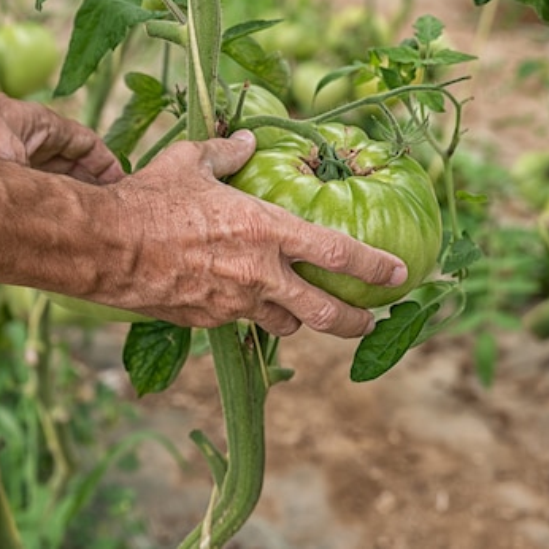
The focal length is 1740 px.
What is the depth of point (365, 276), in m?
0.967
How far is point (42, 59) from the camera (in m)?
1.783
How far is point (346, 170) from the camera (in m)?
0.992
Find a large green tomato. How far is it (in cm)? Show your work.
Position in the image: (353, 203)
Edge pixels: (265, 148), (435, 259)
Apparent size = √((435 - 265)² + (259 - 148)²) = 203 px
Real size ≈ 11.5 cm
Depth = focal length · real size / apparent size = 1740 · 11.5 / 203 = 98.6 cm
